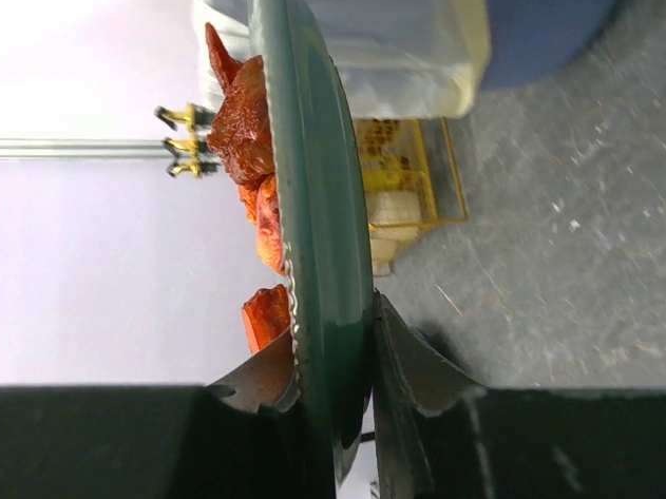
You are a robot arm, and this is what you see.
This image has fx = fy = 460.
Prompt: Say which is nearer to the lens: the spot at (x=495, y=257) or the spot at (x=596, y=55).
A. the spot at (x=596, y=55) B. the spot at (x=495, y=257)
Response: A. the spot at (x=596, y=55)

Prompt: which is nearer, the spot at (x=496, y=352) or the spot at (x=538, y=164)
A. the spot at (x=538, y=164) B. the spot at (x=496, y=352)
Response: A. the spot at (x=538, y=164)

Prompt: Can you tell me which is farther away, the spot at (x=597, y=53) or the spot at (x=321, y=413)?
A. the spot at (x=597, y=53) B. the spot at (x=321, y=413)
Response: A. the spot at (x=597, y=53)

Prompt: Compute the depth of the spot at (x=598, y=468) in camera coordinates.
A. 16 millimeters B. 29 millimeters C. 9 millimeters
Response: B. 29 millimeters

